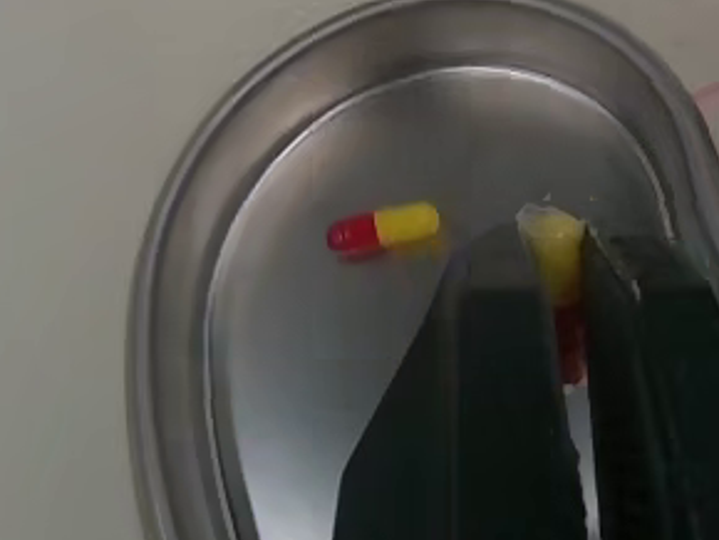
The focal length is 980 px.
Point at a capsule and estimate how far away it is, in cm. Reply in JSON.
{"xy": [397, 224], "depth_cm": 20.0}
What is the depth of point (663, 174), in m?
0.191
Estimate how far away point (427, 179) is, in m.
0.212
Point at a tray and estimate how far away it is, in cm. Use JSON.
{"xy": [484, 100], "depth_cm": 21.6}
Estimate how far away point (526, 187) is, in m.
0.206
